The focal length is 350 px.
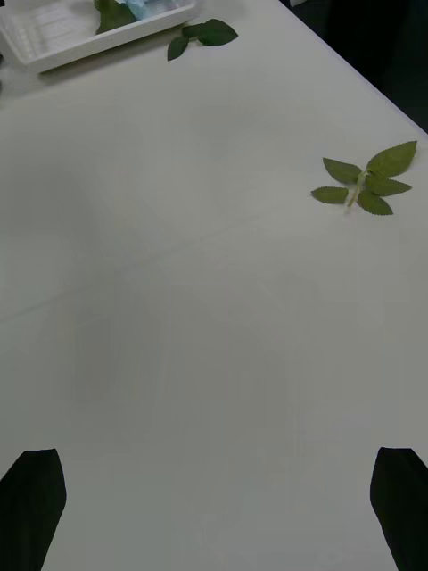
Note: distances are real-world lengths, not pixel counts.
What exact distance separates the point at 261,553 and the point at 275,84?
62.0cm

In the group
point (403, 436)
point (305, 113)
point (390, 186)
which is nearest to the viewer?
point (403, 436)

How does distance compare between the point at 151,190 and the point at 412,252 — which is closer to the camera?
the point at 412,252

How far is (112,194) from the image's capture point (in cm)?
48.9

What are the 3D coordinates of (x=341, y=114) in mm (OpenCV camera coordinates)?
(195, -256, 517)

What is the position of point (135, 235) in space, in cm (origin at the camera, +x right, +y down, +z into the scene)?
(-9.6, -6.7, 45.2)

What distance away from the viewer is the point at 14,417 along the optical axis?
0.36 metres

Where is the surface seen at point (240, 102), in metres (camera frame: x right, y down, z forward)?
(0.049, -0.293, 0.553)

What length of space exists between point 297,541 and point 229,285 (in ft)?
0.82

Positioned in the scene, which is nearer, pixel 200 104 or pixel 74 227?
pixel 74 227

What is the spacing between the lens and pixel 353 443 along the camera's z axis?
320 mm

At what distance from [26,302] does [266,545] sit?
360 millimetres

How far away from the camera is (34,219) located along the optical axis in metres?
0.48

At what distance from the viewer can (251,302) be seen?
394 mm

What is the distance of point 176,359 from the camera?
1.224ft

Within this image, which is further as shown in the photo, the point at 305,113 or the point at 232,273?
the point at 305,113

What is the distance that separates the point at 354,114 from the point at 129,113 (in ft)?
1.15

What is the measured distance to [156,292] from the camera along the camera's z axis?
41.2 cm

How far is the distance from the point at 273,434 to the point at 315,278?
0.574 ft

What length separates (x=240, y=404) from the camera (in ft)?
1.13

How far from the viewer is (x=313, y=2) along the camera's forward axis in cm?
204.2

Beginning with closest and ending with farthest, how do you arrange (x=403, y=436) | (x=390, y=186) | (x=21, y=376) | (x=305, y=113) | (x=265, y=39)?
(x=403, y=436) → (x=21, y=376) → (x=390, y=186) → (x=305, y=113) → (x=265, y=39)
